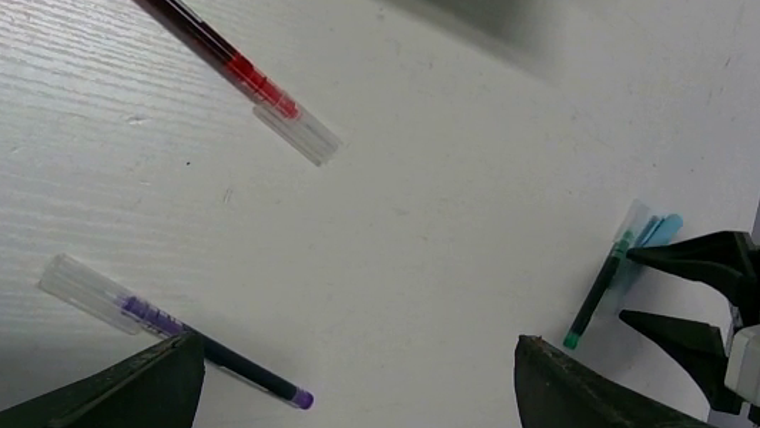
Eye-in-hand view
Relative to the jaws, the side-to-side position of the red-dark pen near column 201, row 43 is 6.7 cm left.
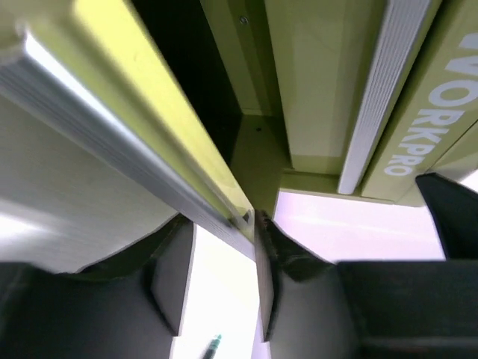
Relative to the jaws, the side-to-side position of the white lettering near column 457, row 112 is 10.4 cm right.
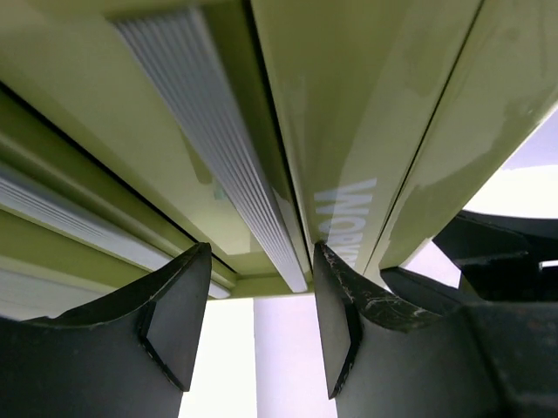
Relative to the jaws, the side-to-side position of the ribbed pale drawer rail near column 210, row 130 is 0.7 cm left.
